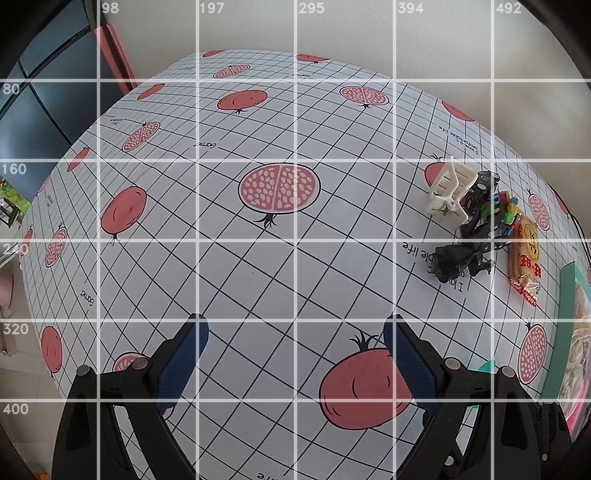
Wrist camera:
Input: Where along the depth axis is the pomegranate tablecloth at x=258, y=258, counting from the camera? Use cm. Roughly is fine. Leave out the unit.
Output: 17
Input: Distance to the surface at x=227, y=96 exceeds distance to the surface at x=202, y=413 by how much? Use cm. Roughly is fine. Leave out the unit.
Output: 15
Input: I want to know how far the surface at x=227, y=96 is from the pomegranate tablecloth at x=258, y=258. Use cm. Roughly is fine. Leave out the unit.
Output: 27
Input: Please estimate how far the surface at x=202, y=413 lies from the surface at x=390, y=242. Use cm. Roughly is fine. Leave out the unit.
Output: 20
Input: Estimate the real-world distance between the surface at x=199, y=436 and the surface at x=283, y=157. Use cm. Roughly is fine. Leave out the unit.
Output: 26
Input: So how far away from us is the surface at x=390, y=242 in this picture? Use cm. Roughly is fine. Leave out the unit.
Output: 17
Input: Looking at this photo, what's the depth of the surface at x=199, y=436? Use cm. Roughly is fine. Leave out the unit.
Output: 12
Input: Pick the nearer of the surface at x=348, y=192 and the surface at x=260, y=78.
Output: surface at x=348, y=192
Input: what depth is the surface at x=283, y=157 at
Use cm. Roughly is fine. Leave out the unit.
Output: 21
